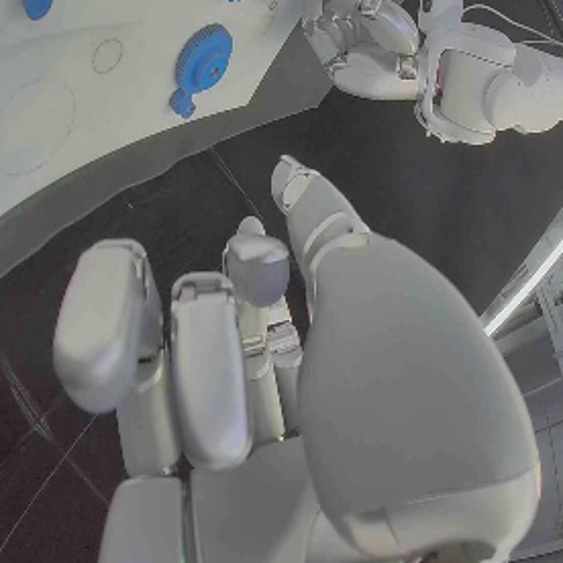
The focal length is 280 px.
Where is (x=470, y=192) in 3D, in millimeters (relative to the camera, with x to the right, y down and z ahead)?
(774, -299, 937)

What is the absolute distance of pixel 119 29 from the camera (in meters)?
0.141

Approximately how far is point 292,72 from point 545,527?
346.8 cm

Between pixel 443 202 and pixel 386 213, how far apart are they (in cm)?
25.0

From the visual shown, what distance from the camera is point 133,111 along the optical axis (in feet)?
0.717

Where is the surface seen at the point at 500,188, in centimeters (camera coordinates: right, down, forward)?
(93.0, -32.4, 90.2)

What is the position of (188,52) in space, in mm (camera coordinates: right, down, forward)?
(-88, -158, 206)

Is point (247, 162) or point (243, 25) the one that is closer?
point (243, 25)

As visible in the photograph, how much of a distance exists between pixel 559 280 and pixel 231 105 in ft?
11.945

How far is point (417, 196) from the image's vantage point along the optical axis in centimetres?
97.7

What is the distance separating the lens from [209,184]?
2.960 ft

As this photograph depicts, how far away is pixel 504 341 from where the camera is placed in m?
2.368

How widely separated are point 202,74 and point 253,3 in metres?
0.079

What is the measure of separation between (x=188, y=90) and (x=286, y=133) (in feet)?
2.436

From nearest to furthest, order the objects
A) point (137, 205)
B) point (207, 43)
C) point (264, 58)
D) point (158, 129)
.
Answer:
point (207, 43) < point (158, 129) < point (264, 58) < point (137, 205)

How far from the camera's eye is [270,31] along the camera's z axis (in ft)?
0.939

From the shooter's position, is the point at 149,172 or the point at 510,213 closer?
the point at 149,172

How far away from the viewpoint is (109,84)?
171mm

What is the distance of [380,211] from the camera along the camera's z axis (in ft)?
3.352

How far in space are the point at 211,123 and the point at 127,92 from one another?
0.187 meters

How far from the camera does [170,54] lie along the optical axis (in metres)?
0.200

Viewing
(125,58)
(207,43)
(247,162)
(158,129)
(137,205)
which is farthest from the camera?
(247,162)

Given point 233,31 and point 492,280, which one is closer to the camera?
point 233,31
